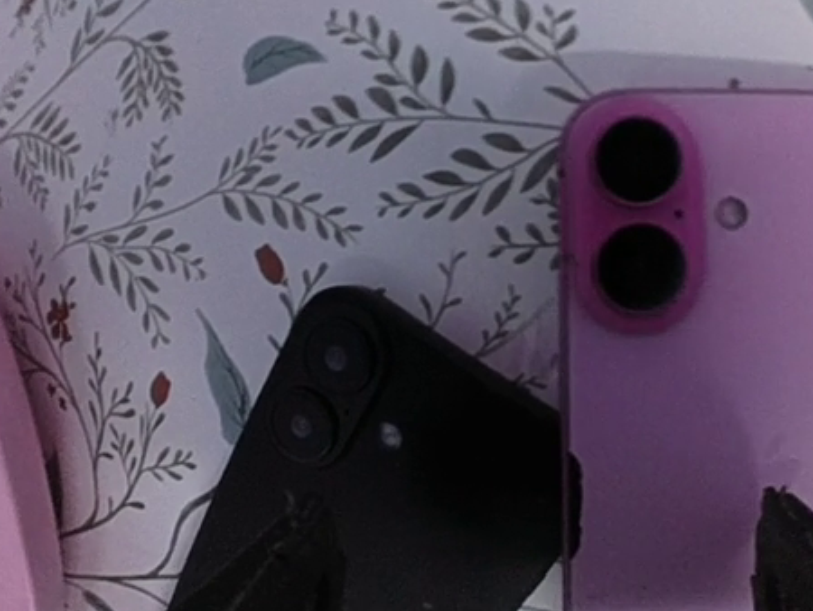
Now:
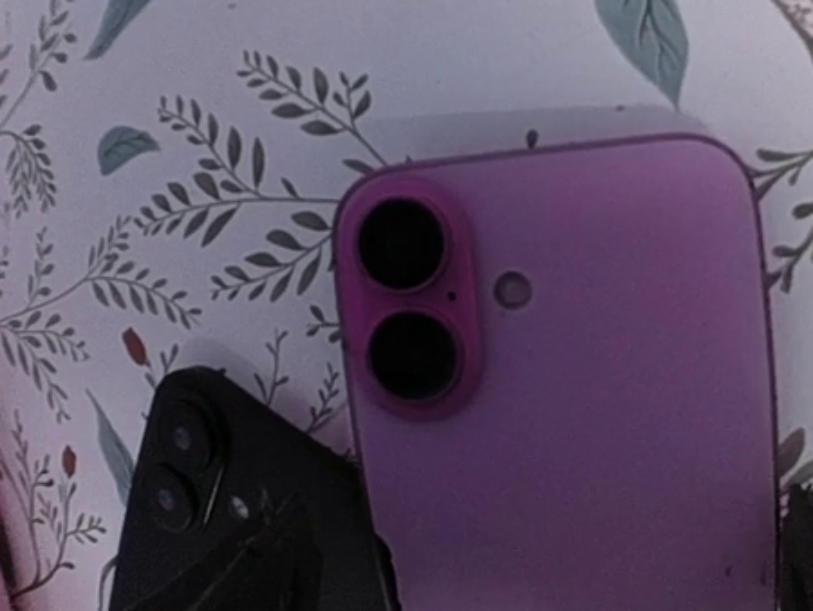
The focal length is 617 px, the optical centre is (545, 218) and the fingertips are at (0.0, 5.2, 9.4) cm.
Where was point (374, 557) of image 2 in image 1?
[562, 476]
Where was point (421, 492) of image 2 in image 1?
[621, 408]
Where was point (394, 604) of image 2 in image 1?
[573, 528]
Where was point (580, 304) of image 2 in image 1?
[789, 230]
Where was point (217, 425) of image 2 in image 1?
[380, 345]
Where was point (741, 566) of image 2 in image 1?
out of view
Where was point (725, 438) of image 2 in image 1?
out of view
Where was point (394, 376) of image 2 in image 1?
[618, 287]
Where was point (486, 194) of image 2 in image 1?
[716, 123]
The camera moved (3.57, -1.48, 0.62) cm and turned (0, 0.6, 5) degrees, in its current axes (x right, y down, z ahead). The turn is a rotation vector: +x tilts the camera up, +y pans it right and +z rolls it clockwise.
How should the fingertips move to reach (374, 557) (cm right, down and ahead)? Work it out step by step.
Match in image 1: (562, 476)
Lens distortion: too large to triangulate
Depth ≈ 9.8 cm
Right of the camera ≈ -3.1 cm
Down from the camera ≈ 6.2 cm
From the fingertips = (right, down, depth) - fingertips = (-3.1, 6.2, 9.8) - (0.0, 5.2, 9.4) = (-3.1, 1.0, 0.4) cm
Between the fingers? maybe
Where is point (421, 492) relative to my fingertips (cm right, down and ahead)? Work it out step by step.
Match in image 1: (621, 408)
Lens distortion: significant, but it mostly cancels in the depth
Corrected for the turn = (621, 408) rotated by (0, -0.6, -5) degrees = (631, 401)
Shift in x = 631 - 421 = 210 px
Pixels from centre = 631 - 545 = 86 px
Depth = (focal length × move right - pixels from centre × move ahead) / shift = (617 × 3.57 - 86 × 0.62) / 210 = (2202.69 - 53.32) / 210 = 2149.37 / 210 = 10.2 cm
Right of the camera ≈ -2.2 cm
Down from the camera ≈ 4.9 cm
From the fingertips = (right, down, depth) - fingertips = (-2.2, 4.9, 10.2) - (0.0, 5.2, 9.4) = (-2.2, -0.3, 0.8) cm
Between the fingers? maybe
